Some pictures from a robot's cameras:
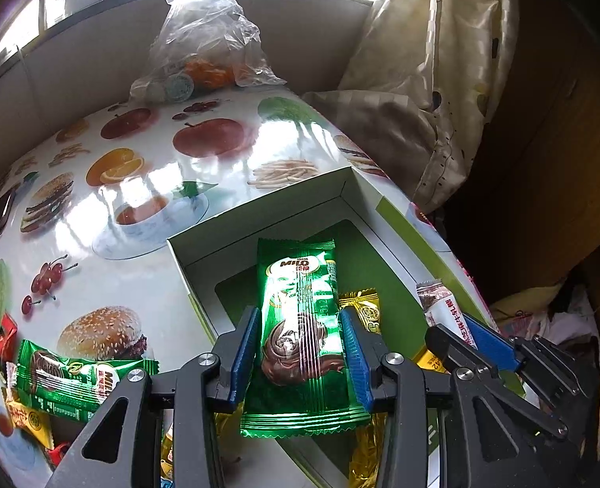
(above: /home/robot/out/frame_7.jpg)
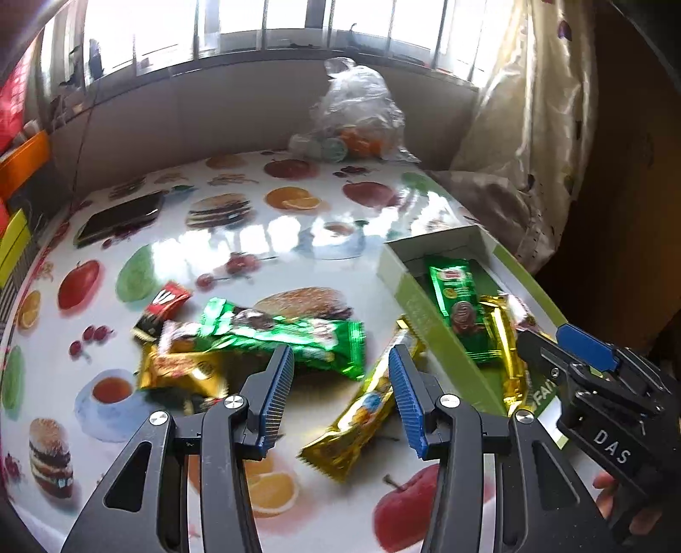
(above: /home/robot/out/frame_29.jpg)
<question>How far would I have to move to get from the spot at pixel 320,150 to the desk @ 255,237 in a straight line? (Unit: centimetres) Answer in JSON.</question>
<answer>{"value_cm": 25.2}</answer>
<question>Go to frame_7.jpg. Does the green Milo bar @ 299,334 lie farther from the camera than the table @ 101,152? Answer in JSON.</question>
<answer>{"value": false}</answer>
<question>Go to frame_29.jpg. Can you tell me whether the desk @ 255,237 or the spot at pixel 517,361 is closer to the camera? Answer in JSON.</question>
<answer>{"value": "spot at pixel 517,361"}</answer>
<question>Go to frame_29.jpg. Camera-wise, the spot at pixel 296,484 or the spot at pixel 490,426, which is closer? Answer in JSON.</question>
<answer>{"value": "spot at pixel 490,426"}</answer>
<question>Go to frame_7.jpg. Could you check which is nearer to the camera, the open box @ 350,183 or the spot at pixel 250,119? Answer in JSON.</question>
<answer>{"value": "open box @ 350,183"}</answer>
